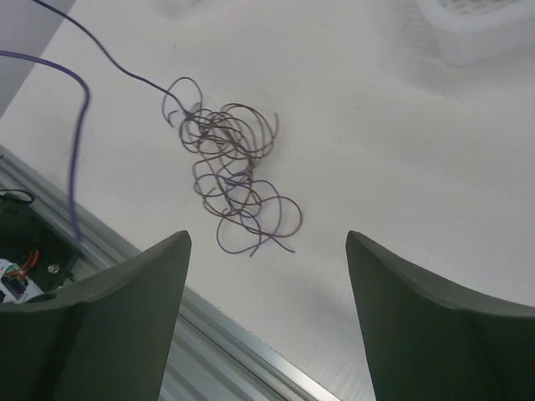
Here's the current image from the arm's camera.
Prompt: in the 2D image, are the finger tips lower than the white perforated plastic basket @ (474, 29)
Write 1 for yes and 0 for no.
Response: 1

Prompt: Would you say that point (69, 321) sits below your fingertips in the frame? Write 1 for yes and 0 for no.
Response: 1

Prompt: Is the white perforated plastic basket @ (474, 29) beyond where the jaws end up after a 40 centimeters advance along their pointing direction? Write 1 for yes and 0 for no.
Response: 0

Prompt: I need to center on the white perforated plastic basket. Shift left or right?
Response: right

